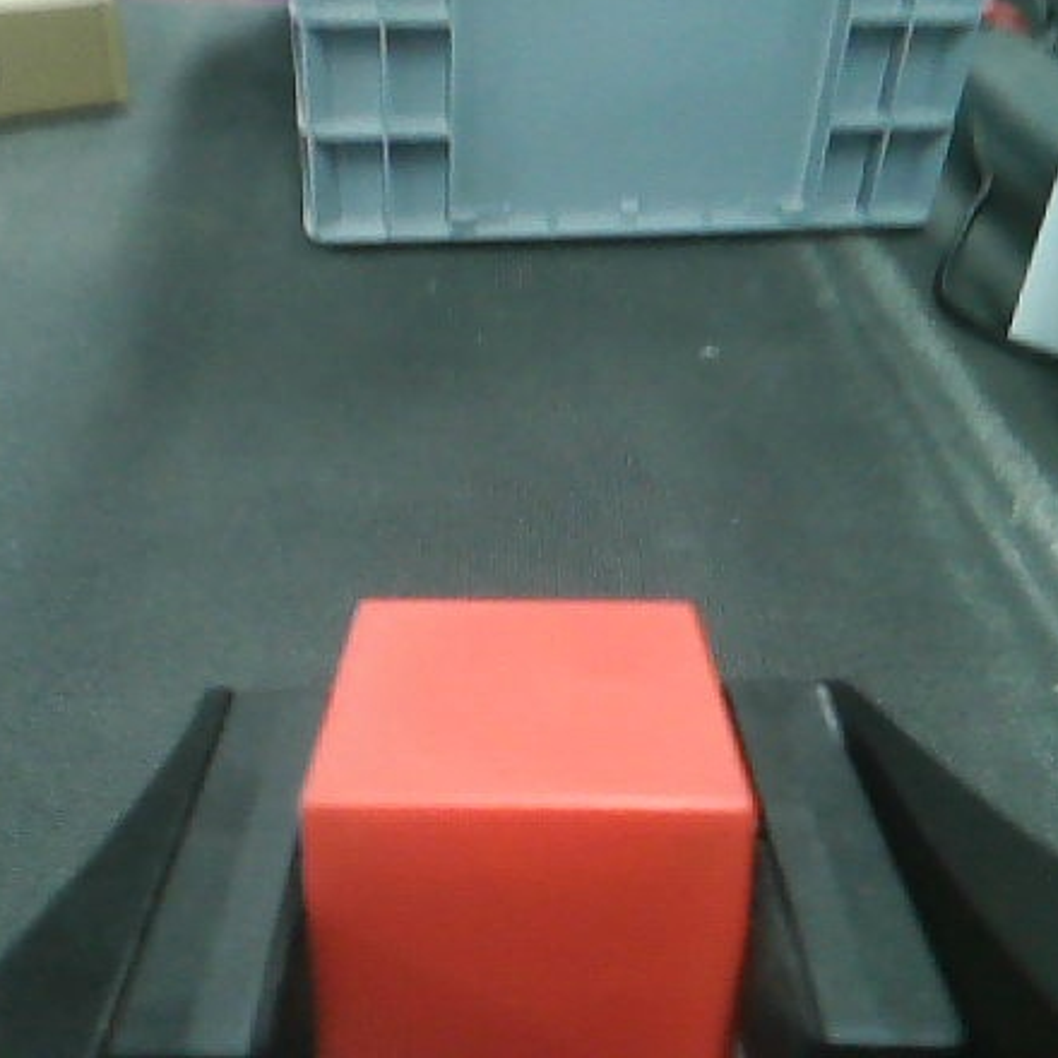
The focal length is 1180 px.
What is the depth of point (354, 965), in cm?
9.2
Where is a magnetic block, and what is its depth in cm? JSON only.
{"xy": [530, 811], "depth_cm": 8.5}
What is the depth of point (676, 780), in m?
0.089
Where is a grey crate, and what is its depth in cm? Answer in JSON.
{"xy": [525, 70], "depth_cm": 67.1}
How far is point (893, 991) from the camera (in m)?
0.078
